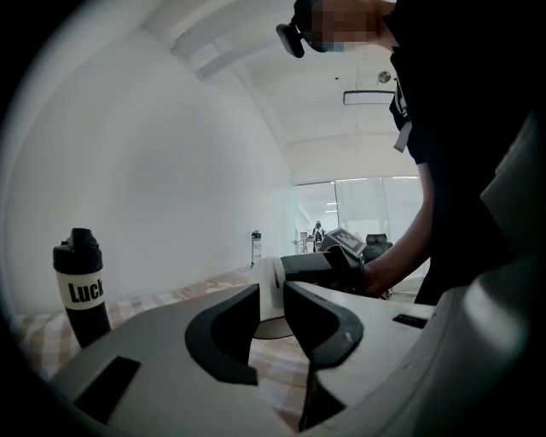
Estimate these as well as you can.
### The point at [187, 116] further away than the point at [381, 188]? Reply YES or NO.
NO.

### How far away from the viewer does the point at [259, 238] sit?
89.8 cm.

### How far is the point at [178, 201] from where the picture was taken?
45.6 cm.

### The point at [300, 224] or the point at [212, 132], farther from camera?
The point at [300, 224].

